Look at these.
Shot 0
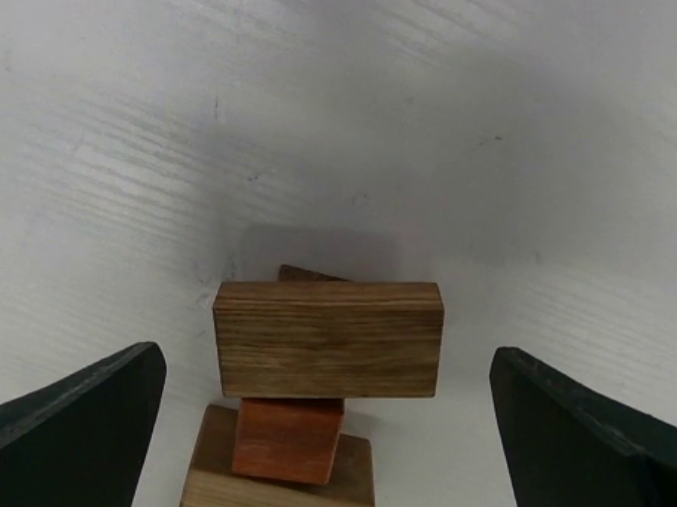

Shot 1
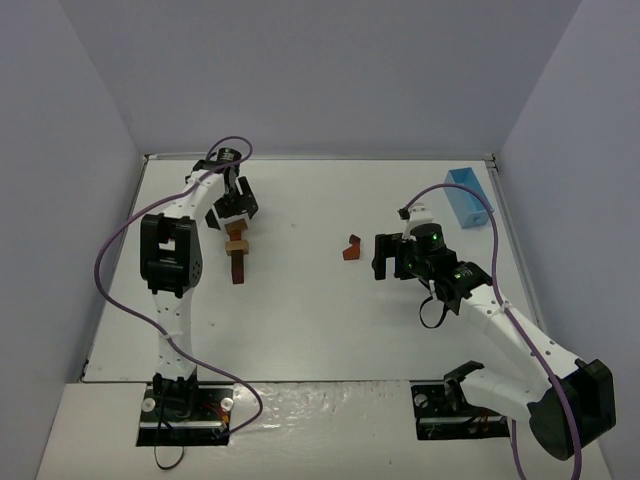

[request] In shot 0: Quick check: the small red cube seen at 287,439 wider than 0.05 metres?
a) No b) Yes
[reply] a
